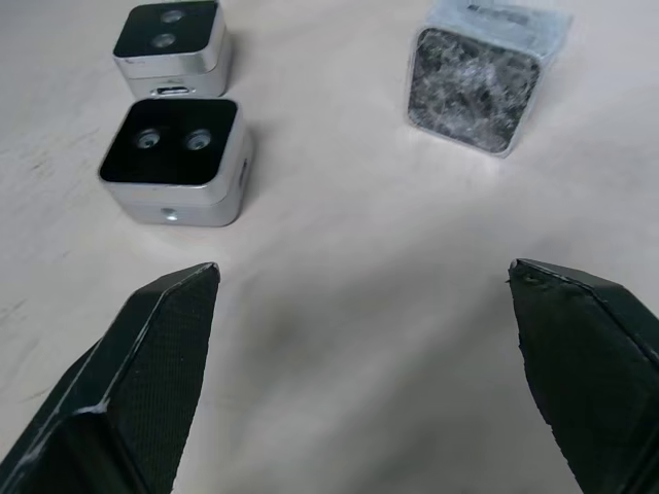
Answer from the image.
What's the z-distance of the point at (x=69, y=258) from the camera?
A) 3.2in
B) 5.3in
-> B
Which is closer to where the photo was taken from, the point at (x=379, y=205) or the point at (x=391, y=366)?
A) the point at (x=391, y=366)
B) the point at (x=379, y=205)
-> A
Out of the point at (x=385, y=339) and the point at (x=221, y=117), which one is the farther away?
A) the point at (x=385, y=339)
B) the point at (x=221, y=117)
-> B
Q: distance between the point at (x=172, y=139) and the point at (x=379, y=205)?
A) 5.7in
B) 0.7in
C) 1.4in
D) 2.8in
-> D
